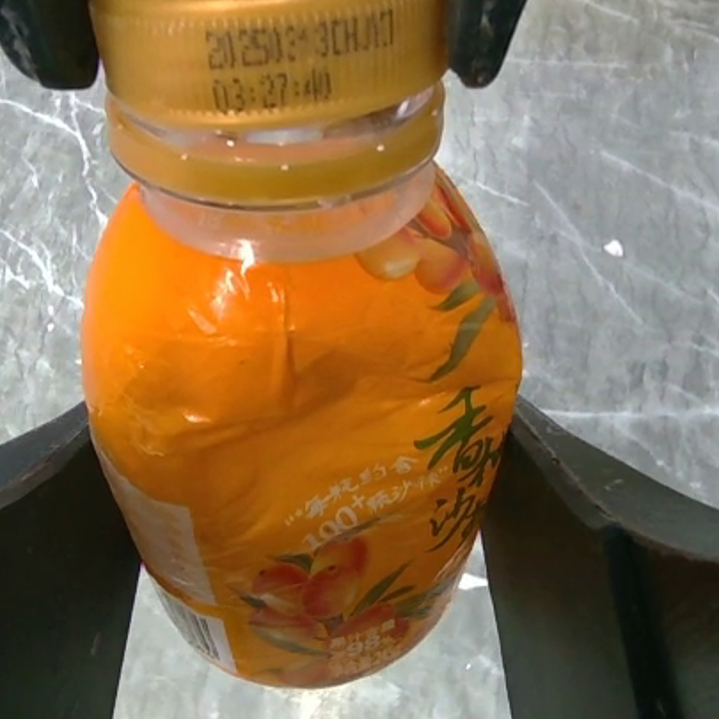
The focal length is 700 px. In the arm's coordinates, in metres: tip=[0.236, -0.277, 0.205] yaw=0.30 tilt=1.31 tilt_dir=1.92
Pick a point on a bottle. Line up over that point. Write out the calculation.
Bottle: at (302, 341)
Where the gripper would land: (321, 388)
Gap right in the picture ≈ 0.012 m (measured parallel to the ground, though from here the point appears left of the landing spot)
Gap up in the picture ≈ -0.016 m (measured parallel to the ground, though from here the point appears above the landing spot)
Picture right, in the arm's axes = (cos(yaw), sin(yaw)) = (cos(0.30), sin(0.30)) = (0.955, 0.296)
Picture up, in the arm's axes = (-sin(yaw), cos(yaw)) = (-0.296, 0.955)
Move = gap right × picture right + gap up × picture up = 0.012 × (0.955, 0.296) + (-0.016) × (-0.296, 0.955) = (0.016, -0.012) m
Goal = tip + move = (0.236, -0.277) + (0.016, -0.012) = (0.252, -0.289) m
Distance to move = √(0.016² + (-0.012)²) = 0.02000 m
Lined up before moving (within 0.02 m)? 0.02000 ≥ 0.02, so no
